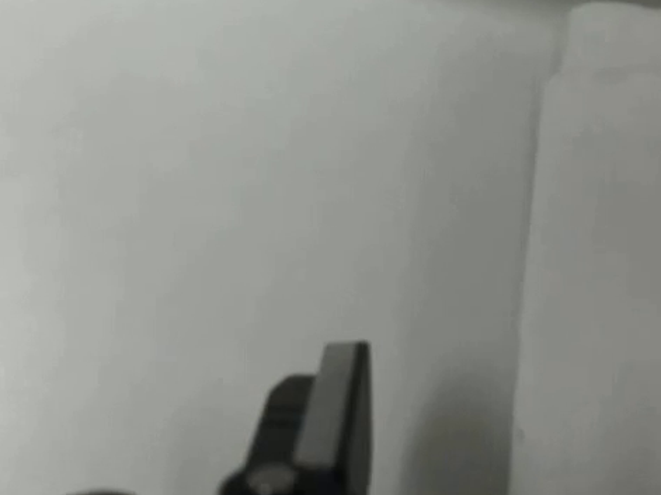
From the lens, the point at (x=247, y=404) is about 192mm away.
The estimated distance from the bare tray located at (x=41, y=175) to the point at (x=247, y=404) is 59mm.
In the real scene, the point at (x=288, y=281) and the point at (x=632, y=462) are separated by 73mm, point to point.
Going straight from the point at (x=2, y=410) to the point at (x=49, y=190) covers 42mm.
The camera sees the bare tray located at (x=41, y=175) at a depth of 203mm.
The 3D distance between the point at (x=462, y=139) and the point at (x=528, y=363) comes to 46mm.
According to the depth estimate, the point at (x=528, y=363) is 191mm from the camera.
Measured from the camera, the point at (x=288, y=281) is 197mm away.
